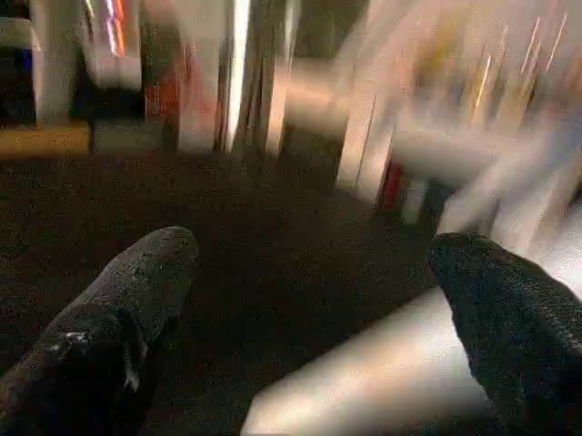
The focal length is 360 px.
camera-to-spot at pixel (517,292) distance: 0.07m.
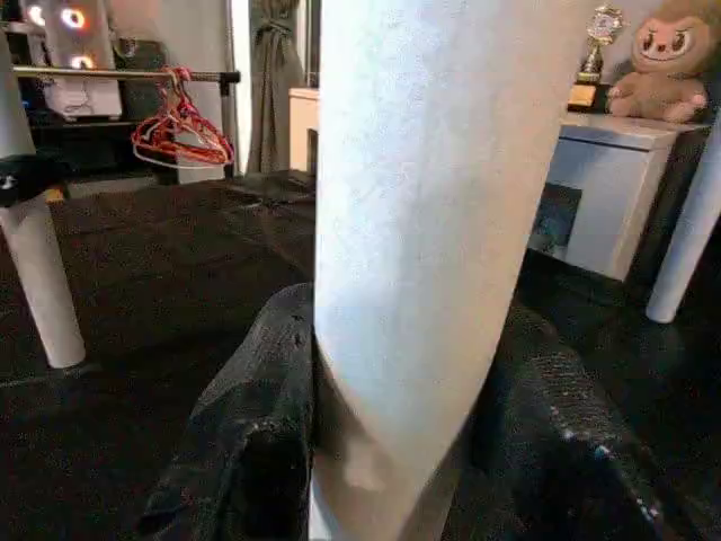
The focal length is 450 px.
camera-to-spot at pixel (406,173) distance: 0.06m.
